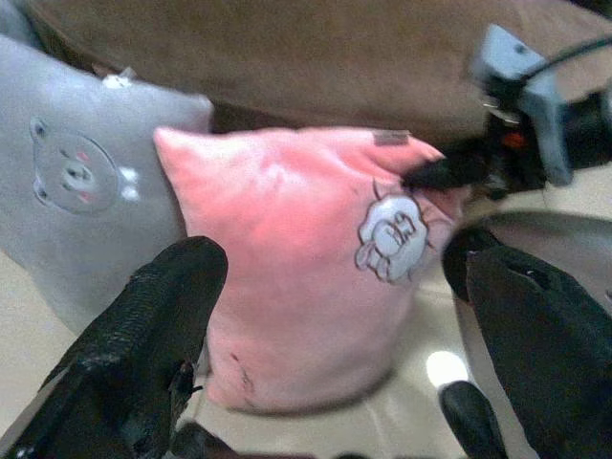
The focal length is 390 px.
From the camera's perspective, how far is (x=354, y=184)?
33.6 centimetres

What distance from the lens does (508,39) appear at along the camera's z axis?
24.0 centimetres

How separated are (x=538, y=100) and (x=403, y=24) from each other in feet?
0.509

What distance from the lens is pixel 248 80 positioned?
0.338 m

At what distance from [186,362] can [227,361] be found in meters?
0.421

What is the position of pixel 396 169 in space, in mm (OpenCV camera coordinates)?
(74, -52, 336)

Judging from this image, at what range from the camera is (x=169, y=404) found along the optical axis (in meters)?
0.070

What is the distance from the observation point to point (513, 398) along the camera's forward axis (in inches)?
3.32

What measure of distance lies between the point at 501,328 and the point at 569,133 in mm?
233

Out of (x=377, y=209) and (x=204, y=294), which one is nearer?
(x=204, y=294)

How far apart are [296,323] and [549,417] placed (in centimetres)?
34.6

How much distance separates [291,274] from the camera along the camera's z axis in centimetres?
36.7

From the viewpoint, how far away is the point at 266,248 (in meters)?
0.347

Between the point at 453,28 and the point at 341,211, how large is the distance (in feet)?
0.638

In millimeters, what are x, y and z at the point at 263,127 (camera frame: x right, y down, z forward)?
(-45, -98, 373)

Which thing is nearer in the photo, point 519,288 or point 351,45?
point 519,288

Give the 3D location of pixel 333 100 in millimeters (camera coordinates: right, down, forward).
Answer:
(21, -115, 347)

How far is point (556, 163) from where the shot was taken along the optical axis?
10.43 inches

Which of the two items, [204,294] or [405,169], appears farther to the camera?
[405,169]

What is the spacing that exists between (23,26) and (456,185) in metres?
0.468

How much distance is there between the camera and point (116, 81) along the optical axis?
307mm
